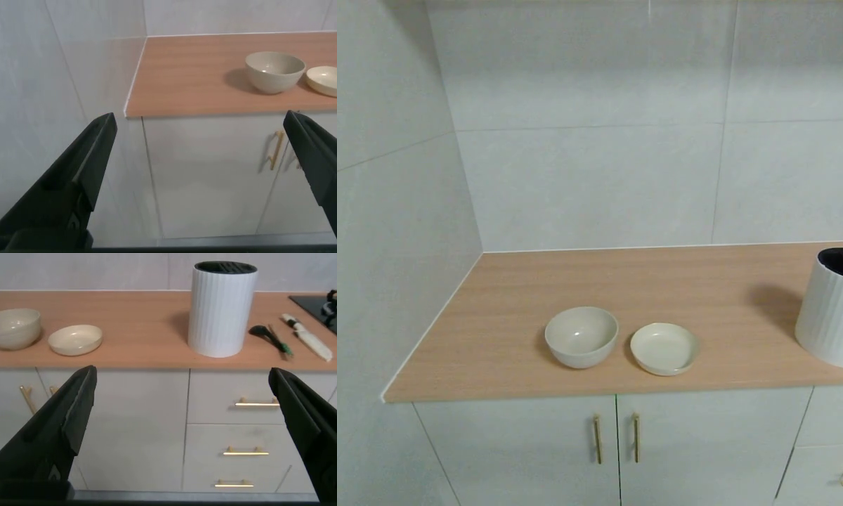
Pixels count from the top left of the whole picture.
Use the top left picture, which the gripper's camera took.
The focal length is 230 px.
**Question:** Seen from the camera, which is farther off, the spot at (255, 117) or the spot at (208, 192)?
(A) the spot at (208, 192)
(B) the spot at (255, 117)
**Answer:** (A)

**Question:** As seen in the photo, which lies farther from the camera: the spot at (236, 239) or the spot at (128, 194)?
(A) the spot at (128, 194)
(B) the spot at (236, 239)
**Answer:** (B)

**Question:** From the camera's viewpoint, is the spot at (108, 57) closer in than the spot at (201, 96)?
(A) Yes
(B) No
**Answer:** (A)

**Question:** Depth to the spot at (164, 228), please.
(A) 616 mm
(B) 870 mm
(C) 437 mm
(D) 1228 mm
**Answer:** (B)

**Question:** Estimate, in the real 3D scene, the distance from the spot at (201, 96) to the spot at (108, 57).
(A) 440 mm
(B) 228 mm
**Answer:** (B)

